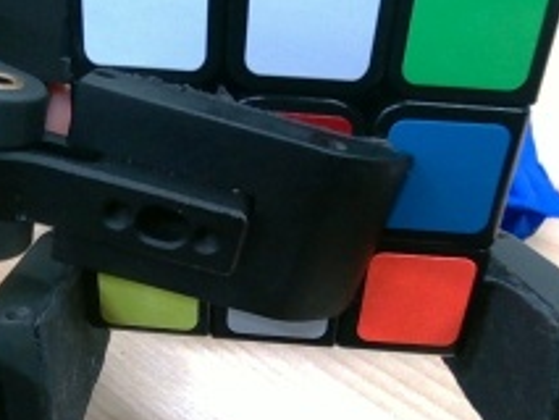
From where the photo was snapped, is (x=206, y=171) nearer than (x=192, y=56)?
Yes

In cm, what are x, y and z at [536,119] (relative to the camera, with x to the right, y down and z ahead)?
(13.6, -4.8, 32.0)

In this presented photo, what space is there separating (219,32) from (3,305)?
0.160 feet

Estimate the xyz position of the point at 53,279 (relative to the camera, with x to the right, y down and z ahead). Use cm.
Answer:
(-3.5, 1.1, 8.5)

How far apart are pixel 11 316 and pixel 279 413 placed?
0.135m

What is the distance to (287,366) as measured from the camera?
20.7cm

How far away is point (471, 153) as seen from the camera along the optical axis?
3.37 inches

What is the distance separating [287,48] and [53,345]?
0.053 m

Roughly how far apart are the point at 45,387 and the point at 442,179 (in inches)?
2.55

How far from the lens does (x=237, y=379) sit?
20.3 cm

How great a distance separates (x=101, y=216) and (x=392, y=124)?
0.047 m

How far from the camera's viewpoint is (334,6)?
0.076 metres

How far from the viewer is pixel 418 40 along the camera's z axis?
0.258 feet

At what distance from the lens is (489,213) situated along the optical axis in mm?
90

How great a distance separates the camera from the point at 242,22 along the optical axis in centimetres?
7.6

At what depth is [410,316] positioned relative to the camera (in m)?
0.098

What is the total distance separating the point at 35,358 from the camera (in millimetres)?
75

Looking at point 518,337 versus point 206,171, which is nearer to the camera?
point 206,171

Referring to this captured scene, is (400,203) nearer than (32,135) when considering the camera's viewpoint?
No

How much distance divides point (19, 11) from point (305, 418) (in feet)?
0.499

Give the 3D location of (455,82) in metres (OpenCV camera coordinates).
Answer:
(0.024, -0.017, 0.081)
